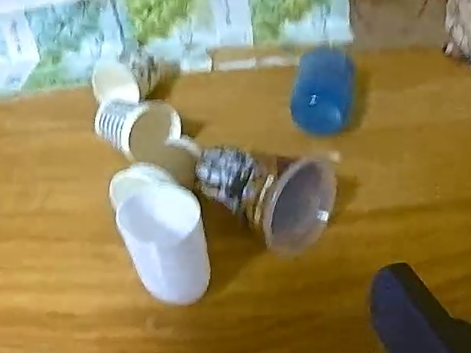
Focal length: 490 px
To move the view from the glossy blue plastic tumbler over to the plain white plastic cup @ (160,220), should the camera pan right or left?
left
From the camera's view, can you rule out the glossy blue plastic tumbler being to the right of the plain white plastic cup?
no
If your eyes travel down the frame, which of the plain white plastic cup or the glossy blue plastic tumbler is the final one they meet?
the plain white plastic cup
